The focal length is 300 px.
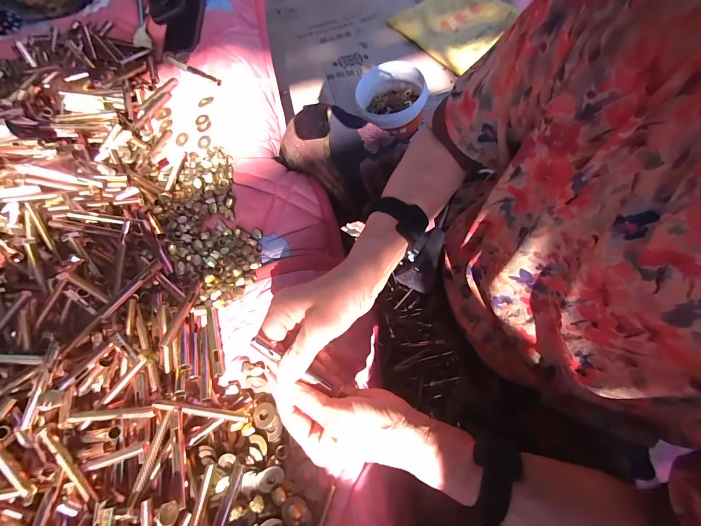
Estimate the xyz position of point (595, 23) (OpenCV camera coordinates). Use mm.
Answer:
(136, -133, 166)

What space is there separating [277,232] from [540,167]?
0.308m

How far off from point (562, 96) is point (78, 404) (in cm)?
53.2

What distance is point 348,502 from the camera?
11.35 inches

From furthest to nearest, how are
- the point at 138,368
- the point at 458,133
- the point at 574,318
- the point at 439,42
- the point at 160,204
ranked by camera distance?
the point at 439,42
the point at 160,204
the point at 138,368
the point at 458,133
the point at 574,318

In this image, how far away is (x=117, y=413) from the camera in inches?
11.88

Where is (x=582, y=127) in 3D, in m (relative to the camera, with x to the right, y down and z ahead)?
(0.152, -0.088, 0.196)

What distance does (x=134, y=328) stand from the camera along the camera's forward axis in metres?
0.351

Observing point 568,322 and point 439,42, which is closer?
point 568,322

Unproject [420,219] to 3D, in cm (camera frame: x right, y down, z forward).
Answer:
(7.2, -4.4, 30.5)

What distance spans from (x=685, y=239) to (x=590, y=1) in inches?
5.63

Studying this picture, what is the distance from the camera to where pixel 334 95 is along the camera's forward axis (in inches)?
45.65

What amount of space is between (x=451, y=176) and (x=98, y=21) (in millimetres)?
805

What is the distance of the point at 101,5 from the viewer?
0.659 m

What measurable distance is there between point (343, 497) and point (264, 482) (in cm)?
7.8

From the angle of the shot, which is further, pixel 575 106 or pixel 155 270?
pixel 155 270

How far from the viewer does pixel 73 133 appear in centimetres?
45.6

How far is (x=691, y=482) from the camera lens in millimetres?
196

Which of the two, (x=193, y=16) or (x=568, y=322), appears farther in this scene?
(x=193, y=16)

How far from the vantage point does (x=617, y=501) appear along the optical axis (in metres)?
0.219

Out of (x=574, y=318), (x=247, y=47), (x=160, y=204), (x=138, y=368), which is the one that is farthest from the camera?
(x=247, y=47)

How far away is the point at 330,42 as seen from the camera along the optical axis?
52.37 inches

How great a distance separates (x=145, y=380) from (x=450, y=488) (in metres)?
0.320
